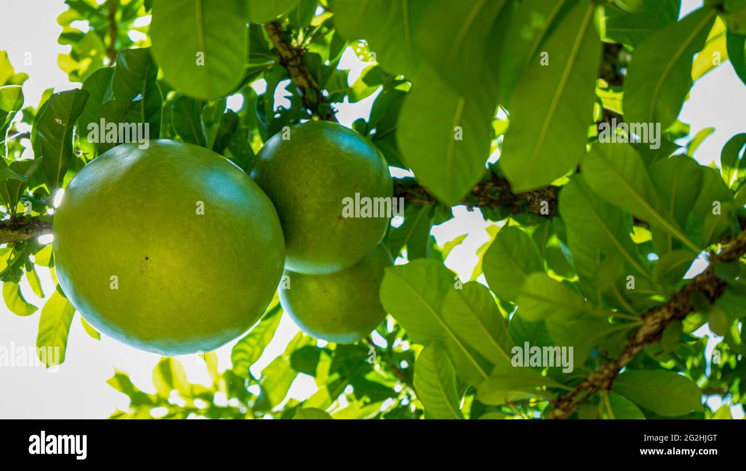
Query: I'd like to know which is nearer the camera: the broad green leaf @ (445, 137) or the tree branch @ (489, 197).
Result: The broad green leaf is closest.
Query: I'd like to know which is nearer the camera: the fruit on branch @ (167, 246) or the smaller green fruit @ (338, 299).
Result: The fruit on branch is closest.
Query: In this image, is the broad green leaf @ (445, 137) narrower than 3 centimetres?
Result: No
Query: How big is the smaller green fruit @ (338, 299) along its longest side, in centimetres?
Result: 12.2 centimetres end to end.
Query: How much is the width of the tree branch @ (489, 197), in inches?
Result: Somewhere near 1.5 inches.
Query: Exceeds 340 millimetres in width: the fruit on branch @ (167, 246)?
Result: No
